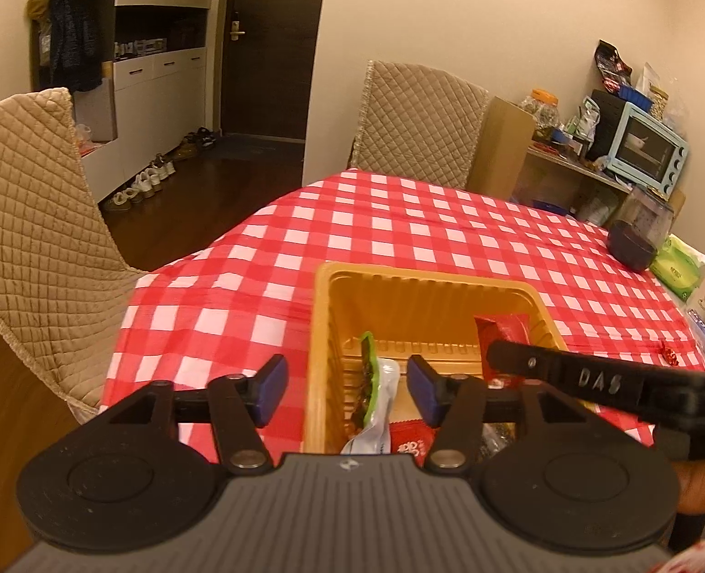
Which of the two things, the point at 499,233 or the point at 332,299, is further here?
the point at 499,233

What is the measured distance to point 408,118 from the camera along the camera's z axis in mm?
1045

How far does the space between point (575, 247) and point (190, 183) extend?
2.240 m

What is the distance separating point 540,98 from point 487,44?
0.298m

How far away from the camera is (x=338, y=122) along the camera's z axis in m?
1.281

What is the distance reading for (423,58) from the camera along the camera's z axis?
3.555 feet

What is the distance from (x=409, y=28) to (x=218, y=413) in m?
1.401

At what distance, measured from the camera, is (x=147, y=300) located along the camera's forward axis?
1.026ft

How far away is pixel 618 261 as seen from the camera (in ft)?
1.772

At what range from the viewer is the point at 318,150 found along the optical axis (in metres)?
1.371

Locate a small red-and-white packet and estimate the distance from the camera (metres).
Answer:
[410,442], 0.220 metres

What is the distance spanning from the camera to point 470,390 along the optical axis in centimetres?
9.2

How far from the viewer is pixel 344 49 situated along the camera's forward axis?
1090 millimetres

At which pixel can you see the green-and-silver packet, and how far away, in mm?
(373, 401), 230 mm

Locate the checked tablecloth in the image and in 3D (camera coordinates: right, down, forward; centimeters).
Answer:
(403, 227), at (7.2, -8.3, 47.4)

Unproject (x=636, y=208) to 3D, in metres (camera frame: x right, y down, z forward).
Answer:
(0.562, -0.147, 0.482)

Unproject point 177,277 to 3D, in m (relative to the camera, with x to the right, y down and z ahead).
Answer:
(-0.192, -0.009, 0.339)

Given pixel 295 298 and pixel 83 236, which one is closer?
pixel 295 298

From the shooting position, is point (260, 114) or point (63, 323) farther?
point (260, 114)

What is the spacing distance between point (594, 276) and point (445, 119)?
2.641ft

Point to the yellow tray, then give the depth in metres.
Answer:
[430, 282], 0.288 metres
